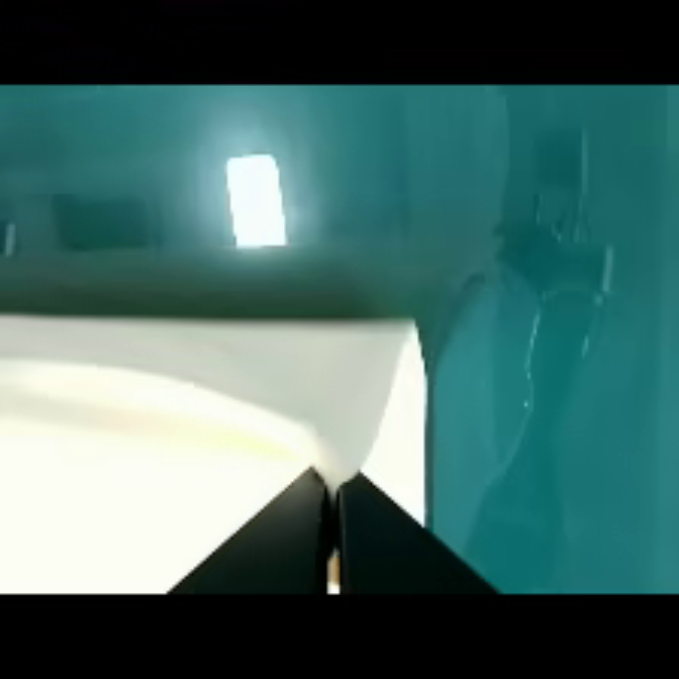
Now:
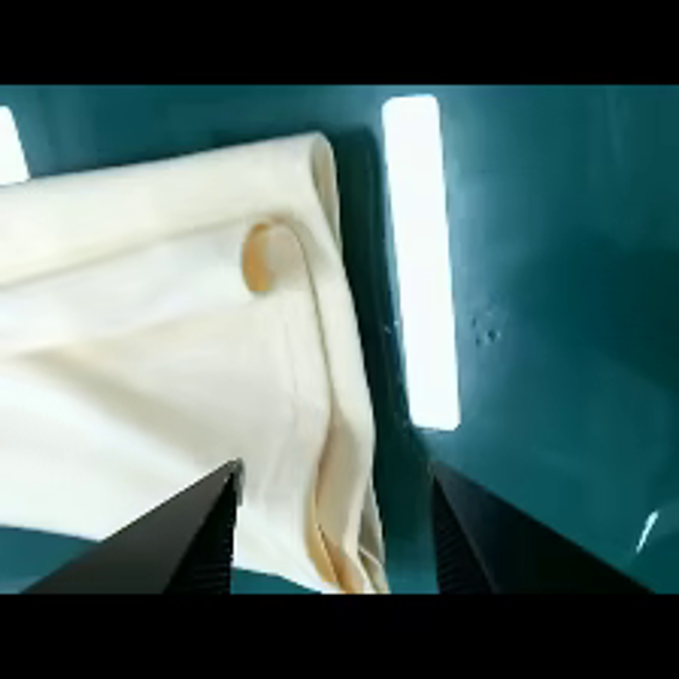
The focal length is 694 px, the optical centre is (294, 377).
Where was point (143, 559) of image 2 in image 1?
on the gripper
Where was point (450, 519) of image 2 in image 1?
on the gripper
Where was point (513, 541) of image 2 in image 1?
on the gripper
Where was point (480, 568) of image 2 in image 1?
on the gripper
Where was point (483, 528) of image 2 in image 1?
on the gripper
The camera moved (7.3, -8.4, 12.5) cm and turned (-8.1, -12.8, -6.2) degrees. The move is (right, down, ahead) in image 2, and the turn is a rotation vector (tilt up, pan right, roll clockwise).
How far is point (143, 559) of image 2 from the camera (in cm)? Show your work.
Same point in image 1: it moves with the camera, so can't triangulate
Depth by eye ≈ 11.6 cm
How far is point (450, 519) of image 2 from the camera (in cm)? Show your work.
Same point in image 1: it moves with the camera, so can't triangulate
Depth by eye ≈ 14.1 cm
